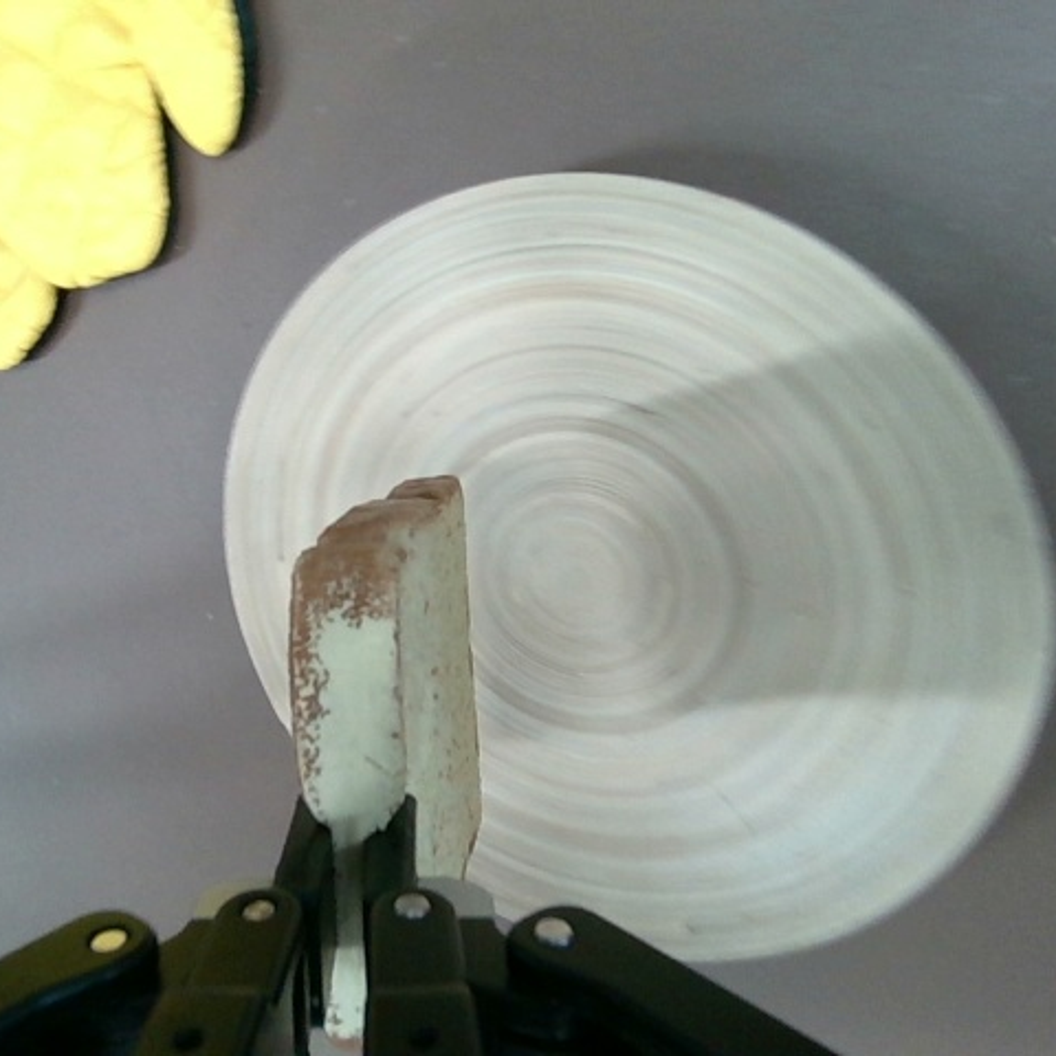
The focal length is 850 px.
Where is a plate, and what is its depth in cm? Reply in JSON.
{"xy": [766, 584], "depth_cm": 29.8}
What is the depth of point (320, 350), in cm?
32.9
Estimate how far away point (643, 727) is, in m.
0.338
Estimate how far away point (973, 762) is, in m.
0.264
